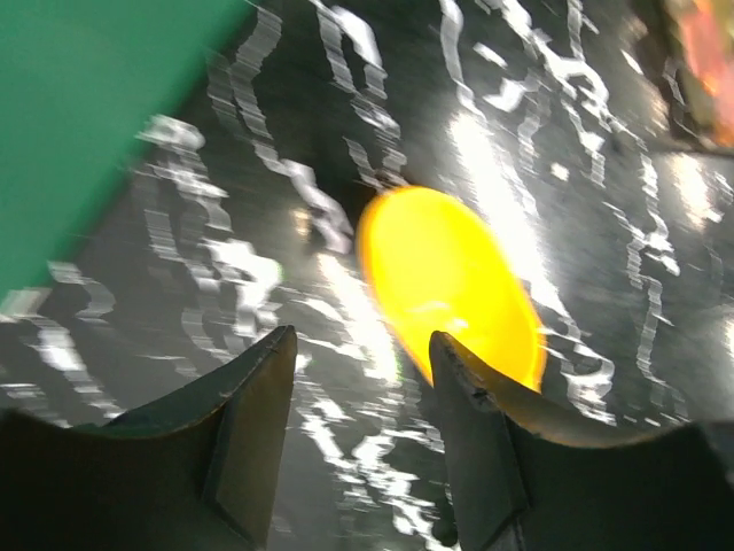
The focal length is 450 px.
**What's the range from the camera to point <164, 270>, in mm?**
Roughly 248 mm

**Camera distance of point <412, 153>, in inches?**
Roughly 9.0 in

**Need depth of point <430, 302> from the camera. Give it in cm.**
Roughly 24.4 cm

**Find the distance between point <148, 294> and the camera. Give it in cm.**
Roughly 25.3 cm

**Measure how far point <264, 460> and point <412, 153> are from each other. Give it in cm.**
Roughly 17.3 cm

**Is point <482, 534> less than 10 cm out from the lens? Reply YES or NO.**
YES

